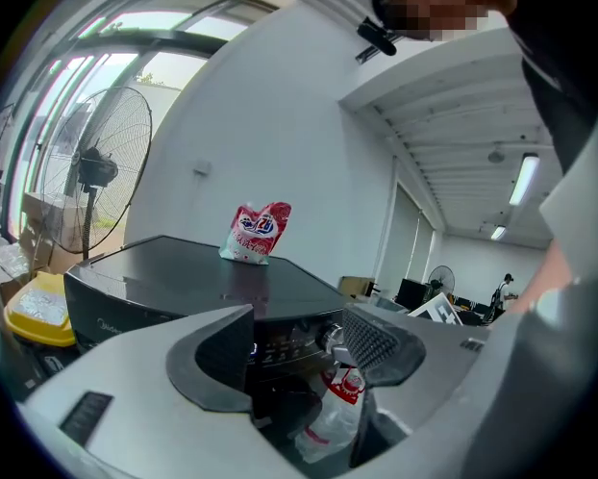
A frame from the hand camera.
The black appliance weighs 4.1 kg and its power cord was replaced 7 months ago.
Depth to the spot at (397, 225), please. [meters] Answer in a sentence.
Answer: The estimated depth of the spot at (397, 225) from the camera is 2.184 metres.
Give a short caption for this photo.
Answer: Gripper facing a black appliance in a white room
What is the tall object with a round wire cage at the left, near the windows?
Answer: It is a standing fan.
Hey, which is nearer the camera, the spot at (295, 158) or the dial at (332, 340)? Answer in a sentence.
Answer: Of the spot at (295, 158) and the dial at (332, 340), the lower depth value goes to the dial at (332, 340).
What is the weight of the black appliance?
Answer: 4.1 kg
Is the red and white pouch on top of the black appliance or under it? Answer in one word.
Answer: On
